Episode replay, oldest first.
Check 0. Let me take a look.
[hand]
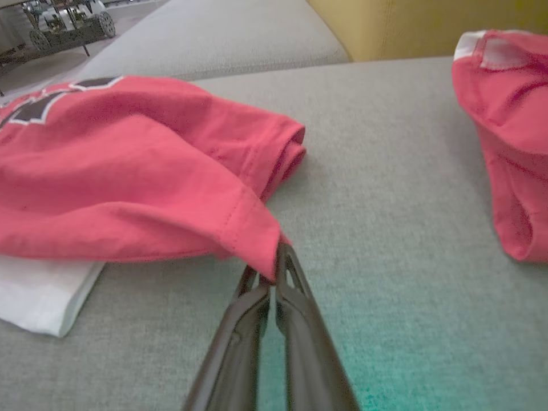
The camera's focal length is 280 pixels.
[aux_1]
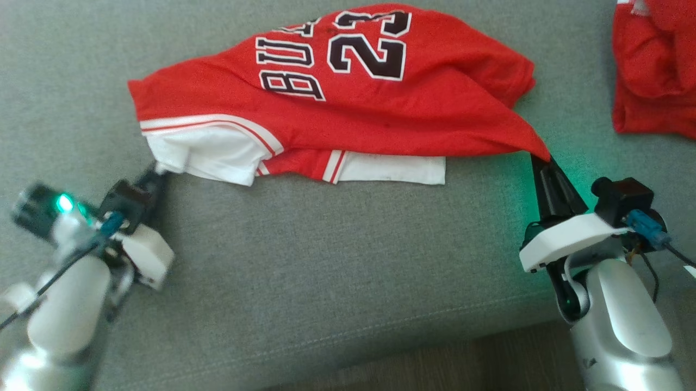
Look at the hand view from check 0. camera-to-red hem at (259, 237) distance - 100 millimeters
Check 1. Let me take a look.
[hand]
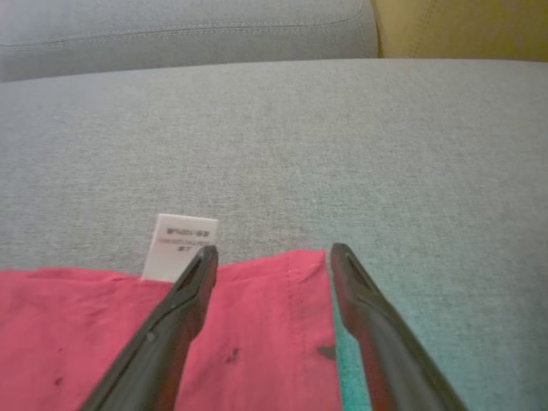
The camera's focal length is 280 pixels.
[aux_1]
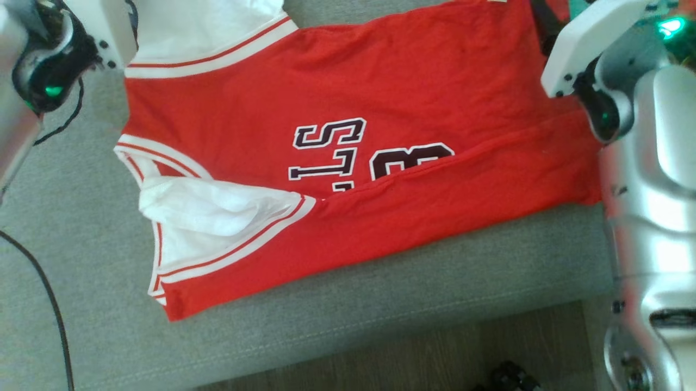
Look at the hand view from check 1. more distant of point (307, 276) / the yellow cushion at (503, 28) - The yellow cushion at (503, 28)
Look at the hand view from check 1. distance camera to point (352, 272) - 89 millimeters
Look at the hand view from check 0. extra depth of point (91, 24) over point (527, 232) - 2163 millimeters
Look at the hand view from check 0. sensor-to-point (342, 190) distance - 167 millimeters
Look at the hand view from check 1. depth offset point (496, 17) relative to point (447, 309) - 178 millimeters
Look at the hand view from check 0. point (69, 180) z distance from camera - 133 millimeters
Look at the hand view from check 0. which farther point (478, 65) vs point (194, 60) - Point (194, 60)
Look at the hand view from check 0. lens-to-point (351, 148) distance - 196 millimeters
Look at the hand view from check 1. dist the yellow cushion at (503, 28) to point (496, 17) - 18 millimeters
